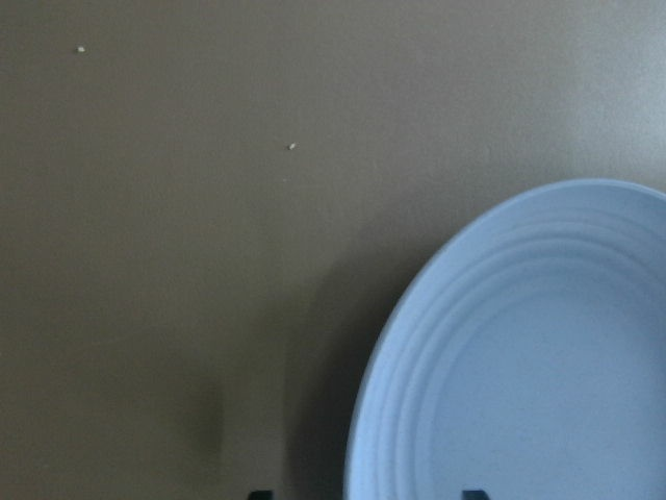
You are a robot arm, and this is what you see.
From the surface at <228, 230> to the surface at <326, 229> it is 3.8 centimetres.
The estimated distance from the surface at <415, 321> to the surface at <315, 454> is 6.3 centimetres.
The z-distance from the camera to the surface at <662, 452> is 23.2 centimetres.
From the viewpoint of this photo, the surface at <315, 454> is 18.3 centimetres away.
